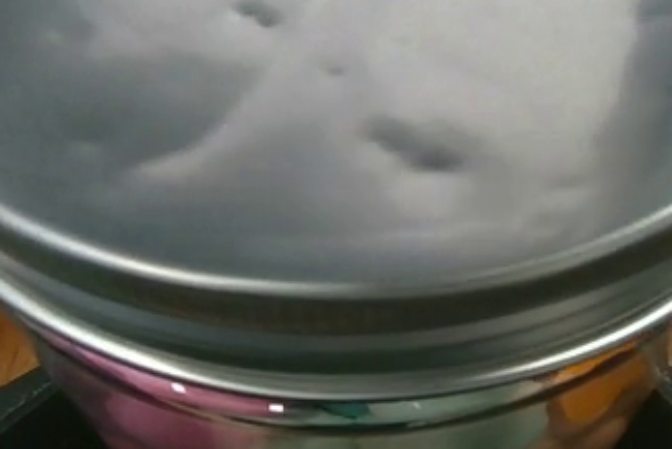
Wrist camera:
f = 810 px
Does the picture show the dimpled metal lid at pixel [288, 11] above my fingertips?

yes

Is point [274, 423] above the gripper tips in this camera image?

no

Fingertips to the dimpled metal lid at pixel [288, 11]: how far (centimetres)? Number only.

9.7

